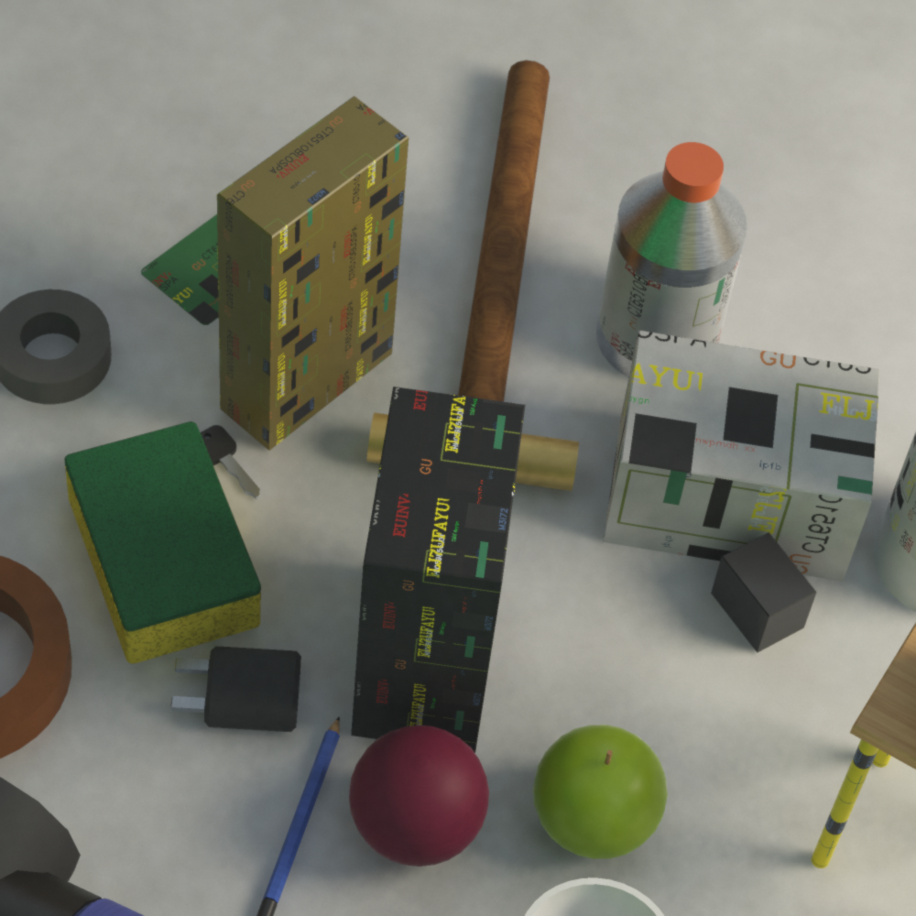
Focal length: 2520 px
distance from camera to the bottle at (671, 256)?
Seen from the camera, the bottle at (671, 256) lies at a depth of 1.31 metres.
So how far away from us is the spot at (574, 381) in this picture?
From where the picture was taken, the spot at (574, 381) is about 1.39 metres away.
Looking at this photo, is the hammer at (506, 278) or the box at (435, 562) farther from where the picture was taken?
Between the hammer at (506, 278) and the box at (435, 562), the object deeper in the scene is the hammer.
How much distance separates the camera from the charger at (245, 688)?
The charger at (245, 688) has a depth from the camera of 1.24 metres.
